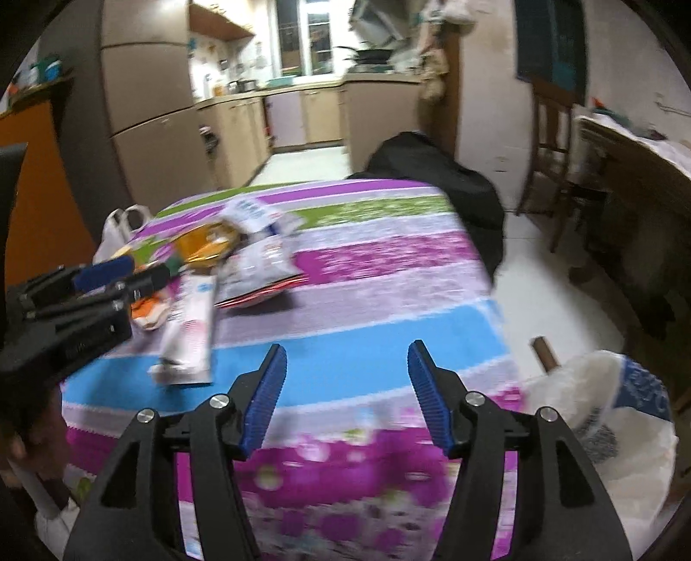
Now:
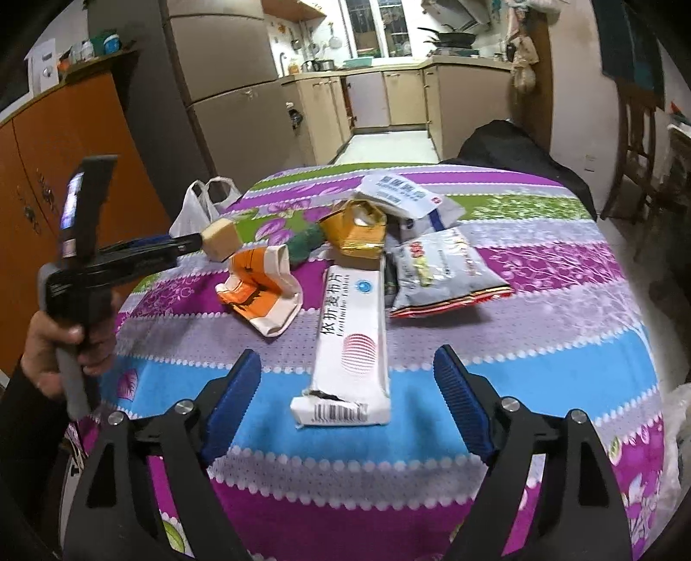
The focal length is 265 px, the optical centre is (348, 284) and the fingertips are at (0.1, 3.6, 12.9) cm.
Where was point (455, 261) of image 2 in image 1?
[260, 261]
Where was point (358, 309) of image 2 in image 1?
[195, 303]
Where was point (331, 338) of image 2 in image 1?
[173, 324]
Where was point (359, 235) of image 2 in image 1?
[206, 250]
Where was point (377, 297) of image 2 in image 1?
[211, 294]
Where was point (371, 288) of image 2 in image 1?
[207, 288]
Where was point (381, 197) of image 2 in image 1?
[231, 219]
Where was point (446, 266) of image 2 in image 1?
[253, 265]
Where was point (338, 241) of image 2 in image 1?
[183, 256]
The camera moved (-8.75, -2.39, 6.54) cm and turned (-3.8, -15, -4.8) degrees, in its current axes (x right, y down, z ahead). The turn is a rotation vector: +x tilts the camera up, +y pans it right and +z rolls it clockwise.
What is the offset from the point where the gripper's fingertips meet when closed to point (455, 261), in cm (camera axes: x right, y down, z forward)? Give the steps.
Match in image 1: (260, 261)
Lens distortion: too large to triangulate
Depth by eye ≈ 16.7 cm
Right of the camera ≈ 7.2 cm
Down from the camera ≈ -1.6 cm
From the fingertips = (right, down, depth) - fingertips = (7.2, -1.6, 16.7) - (0.1, 3.6, 12.9) = (7.1, -5.2, 3.8) cm
Between the fingers? no
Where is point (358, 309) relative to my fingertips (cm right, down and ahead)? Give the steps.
Match in image 1: (195, 303)
Lens distortion: too large to triangulate
Depth by eye ≈ 17.9 cm
Right of the camera = (x - centre x) · depth / focal length = (358 - 348) · 17.9 / 265 = 0.7 cm
Down from the camera = (y - centre y) · depth / focal length = (309 - 284) · 17.9 / 265 = 1.7 cm
From the fingertips = (right, down, depth) - fingertips = (0.7, 1.7, 17.9) - (0.1, 3.6, 12.9) = (0.6, -1.9, 5.0) cm
Between the fingers? no
